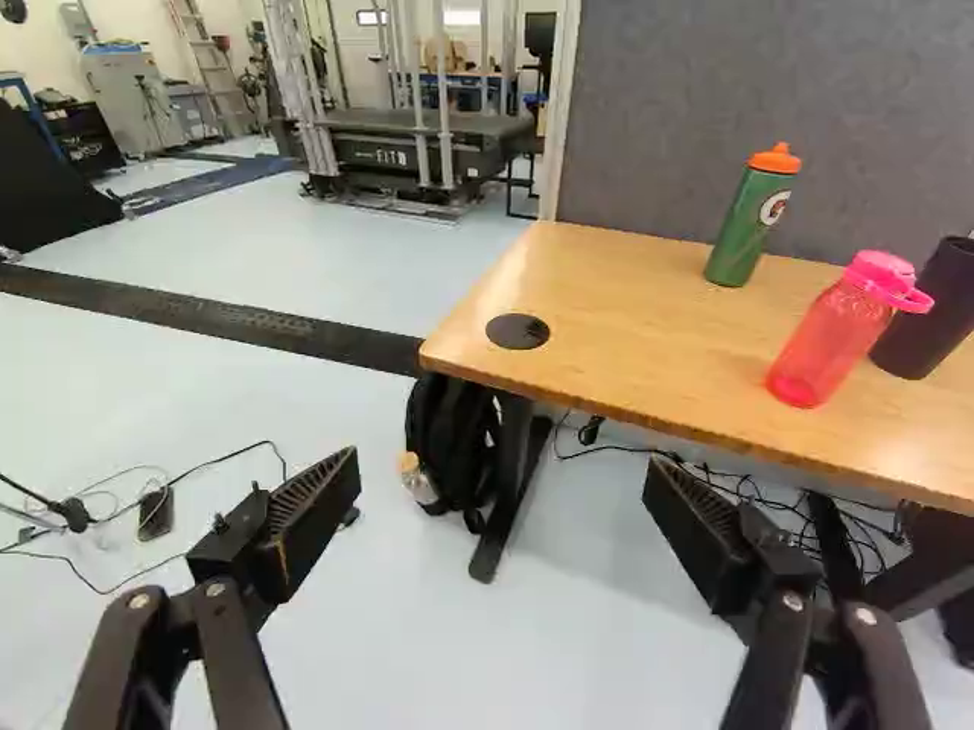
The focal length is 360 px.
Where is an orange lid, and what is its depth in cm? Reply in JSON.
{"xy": [772, 160], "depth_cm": 53.5}
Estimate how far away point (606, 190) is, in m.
0.844
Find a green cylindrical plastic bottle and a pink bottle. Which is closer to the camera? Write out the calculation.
Green cylindrical plastic bottle: at (763, 196), depth ≈ 55.8 cm
Pink bottle: at (854, 311), depth ≈ 35.1 cm
Depths: 35.1 < 55.8
Closer: pink bottle
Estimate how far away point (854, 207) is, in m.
0.714
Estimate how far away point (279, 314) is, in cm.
184.2
